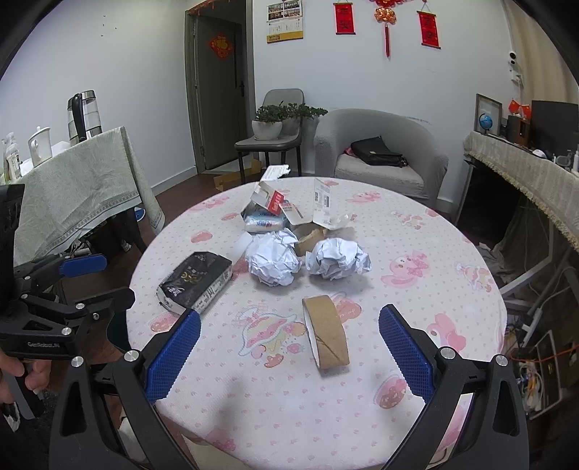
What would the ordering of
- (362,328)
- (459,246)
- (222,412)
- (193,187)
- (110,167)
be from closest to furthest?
(222,412), (362,328), (459,246), (110,167), (193,187)

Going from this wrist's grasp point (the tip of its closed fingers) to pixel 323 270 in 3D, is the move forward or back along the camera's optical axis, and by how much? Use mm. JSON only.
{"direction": "forward", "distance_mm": 70}

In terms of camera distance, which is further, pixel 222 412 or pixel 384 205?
pixel 384 205

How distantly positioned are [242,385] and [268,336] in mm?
48

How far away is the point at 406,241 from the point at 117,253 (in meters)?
1.528

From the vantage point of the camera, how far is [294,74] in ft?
4.518

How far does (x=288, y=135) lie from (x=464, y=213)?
139.7 cm

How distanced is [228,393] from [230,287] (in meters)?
0.111

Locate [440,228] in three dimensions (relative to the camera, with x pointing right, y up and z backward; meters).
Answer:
(0.246, 0.025, -0.301)

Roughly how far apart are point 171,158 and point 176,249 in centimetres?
221.5

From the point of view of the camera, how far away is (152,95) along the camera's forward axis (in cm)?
147.0

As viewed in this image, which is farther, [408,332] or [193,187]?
[193,187]

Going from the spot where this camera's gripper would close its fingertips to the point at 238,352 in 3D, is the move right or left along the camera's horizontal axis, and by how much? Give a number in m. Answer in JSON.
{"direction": "left", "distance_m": 0.042}

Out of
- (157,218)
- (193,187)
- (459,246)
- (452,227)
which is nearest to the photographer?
(459,246)

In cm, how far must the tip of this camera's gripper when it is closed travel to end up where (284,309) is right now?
7.1

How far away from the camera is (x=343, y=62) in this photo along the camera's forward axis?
1183 millimetres

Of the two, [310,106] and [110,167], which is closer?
[110,167]

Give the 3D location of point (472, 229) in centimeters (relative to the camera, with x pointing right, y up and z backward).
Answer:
(128.1, 10.2, -116.1)

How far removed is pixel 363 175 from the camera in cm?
102.4

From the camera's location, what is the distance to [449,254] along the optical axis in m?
0.245

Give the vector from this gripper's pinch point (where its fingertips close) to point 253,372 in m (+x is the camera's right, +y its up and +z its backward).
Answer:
(-0.028, -0.060, -0.016)

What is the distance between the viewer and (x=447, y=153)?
1.227 meters

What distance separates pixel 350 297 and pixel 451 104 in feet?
5.587

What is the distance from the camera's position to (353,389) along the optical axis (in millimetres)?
129

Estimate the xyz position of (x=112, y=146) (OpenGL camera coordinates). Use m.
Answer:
(-0.572, 0.314, -0.497)

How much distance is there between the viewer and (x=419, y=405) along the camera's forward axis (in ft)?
0.355

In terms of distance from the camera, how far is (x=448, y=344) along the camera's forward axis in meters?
0.145
